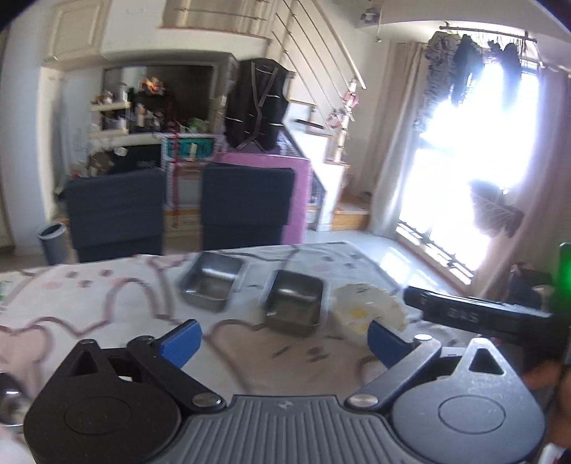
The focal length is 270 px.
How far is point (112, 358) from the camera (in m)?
0.08
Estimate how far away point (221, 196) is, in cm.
101.3
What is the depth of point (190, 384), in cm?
6.8
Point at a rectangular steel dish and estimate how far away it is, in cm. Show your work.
Position in the image: (211, 282)
Opposite edges: (189, 269), (232, 290)
Span in the image = sqrt((232 - 189)^2 + (290 - 269)^2) = 48 px
Real span ≈ 9.8 cm
Distance = focal length * real span / span in the image = 270 * 9.8 / 48 = 55.1 cm
